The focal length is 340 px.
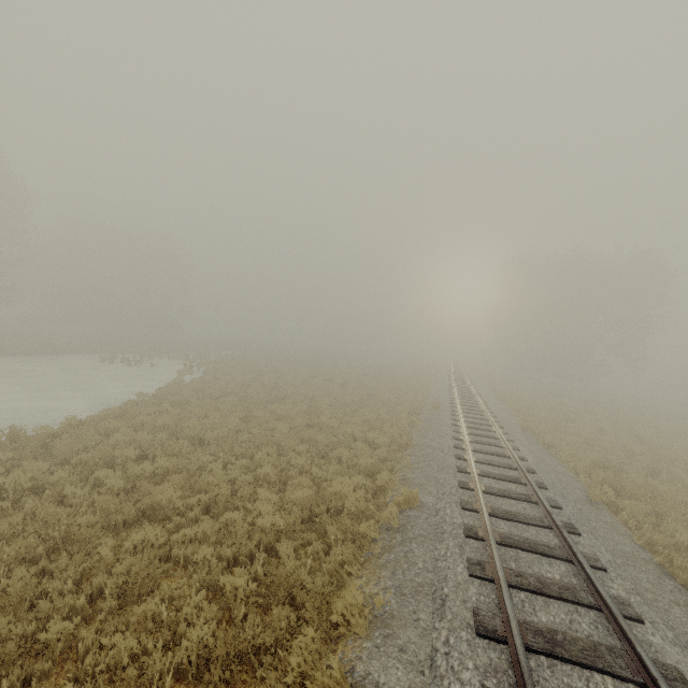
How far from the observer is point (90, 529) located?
6.56 meters

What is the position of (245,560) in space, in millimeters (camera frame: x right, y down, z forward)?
(-1827, 4024, 6391)

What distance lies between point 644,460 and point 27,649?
2013 centimetres

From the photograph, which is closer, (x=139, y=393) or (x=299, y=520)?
(x=299, y=520)

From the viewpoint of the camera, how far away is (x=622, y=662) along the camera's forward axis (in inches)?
174

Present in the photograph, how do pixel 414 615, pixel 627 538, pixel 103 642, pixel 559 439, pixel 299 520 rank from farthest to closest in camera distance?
pixel 559 439, pixel 627 538, pixel 299 520, pixel 414 615, pixel 103 642

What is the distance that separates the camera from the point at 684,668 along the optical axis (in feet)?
14.7

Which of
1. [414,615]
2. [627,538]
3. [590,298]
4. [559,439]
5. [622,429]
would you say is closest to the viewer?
[414,615]

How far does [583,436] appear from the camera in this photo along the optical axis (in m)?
17.9

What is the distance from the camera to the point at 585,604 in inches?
212

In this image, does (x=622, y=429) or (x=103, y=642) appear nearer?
(x=103, y=642)

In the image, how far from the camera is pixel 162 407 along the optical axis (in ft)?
51.8

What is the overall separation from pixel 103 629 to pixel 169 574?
53.8 inches

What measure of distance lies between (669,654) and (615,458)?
476 inches

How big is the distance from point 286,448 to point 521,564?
7.65m

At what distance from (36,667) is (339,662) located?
3.66 m

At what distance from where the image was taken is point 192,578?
573 cm

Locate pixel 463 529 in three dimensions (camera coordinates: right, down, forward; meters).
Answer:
(2.52, 3.89, 7.22)

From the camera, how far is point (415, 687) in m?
4.04

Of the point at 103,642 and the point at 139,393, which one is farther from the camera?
the point at 139,393
